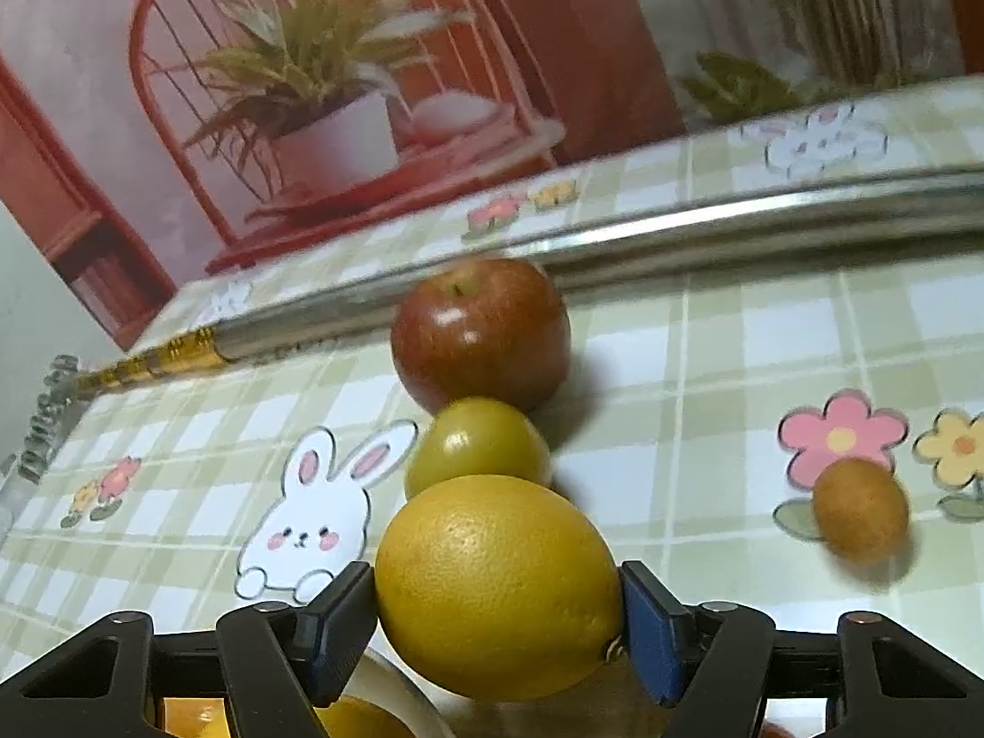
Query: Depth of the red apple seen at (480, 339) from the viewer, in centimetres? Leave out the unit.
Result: 22.5
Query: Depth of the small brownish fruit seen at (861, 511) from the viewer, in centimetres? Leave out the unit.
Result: 14.7
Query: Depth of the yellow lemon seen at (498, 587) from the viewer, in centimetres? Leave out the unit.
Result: 11.8
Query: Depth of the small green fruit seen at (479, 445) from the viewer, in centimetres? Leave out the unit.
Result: 19.8
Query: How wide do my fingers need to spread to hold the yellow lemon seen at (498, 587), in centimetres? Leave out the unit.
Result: 4.8
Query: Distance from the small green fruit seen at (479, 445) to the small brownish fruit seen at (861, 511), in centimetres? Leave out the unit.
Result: 11.0
